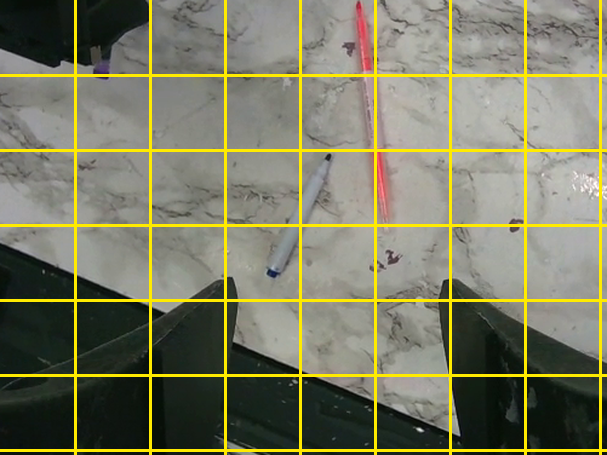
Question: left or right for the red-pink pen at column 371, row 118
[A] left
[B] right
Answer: [B]

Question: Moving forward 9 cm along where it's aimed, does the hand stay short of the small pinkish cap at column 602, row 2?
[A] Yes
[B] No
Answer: [A]

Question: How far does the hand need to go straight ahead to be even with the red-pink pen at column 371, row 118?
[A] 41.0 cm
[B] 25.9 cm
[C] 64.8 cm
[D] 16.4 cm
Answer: [D]

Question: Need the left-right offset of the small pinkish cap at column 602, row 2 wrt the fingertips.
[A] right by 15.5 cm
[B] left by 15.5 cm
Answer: [A]

